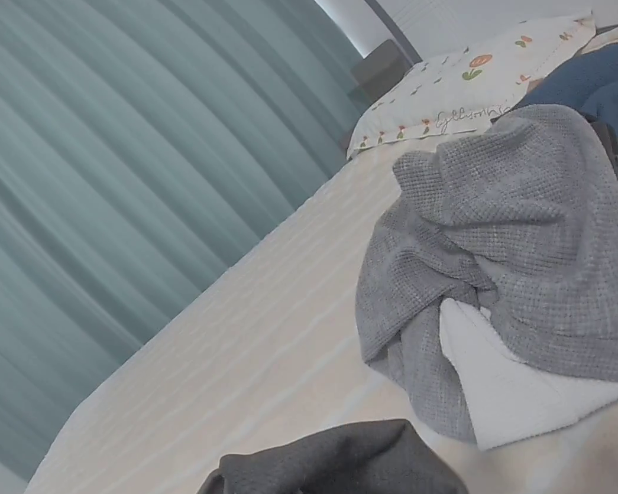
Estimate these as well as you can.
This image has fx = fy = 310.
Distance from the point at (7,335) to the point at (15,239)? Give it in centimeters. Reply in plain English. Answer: Measured point to point, the point at (15,239) and the point at (7,335) are 55 centimeters apart.
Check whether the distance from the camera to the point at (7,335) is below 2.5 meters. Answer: yes
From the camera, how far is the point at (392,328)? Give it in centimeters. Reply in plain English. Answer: In camera coordinates, the point at (392,328) has a depth of 23 centimeters.
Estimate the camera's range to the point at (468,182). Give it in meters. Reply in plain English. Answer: Relative to the camera, the point at (468,182) sits at a depth of 0.20 meters.
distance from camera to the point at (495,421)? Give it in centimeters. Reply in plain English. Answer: The range from the camera to the point at (495,421) is 14 centimeters.
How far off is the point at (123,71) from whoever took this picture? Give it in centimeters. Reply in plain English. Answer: The point at (123,71) lies at roughly 108 centimeters from the camera.
